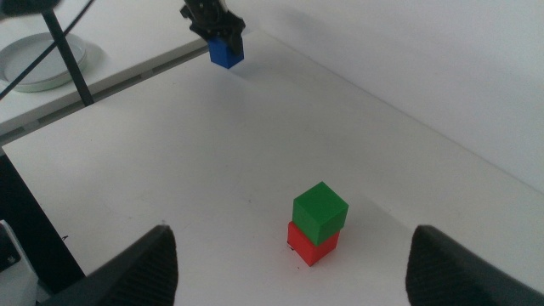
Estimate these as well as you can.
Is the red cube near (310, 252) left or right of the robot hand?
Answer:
right
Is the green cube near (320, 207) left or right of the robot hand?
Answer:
right
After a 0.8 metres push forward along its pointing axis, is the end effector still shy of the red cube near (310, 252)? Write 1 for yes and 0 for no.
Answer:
0
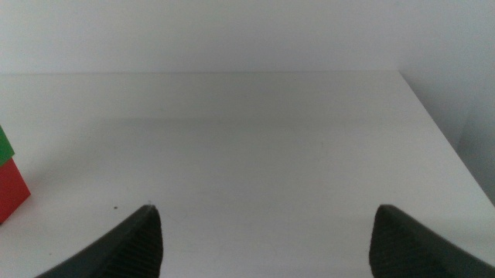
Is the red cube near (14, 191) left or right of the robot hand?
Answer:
left
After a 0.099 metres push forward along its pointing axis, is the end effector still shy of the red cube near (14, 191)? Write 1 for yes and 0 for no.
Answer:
1
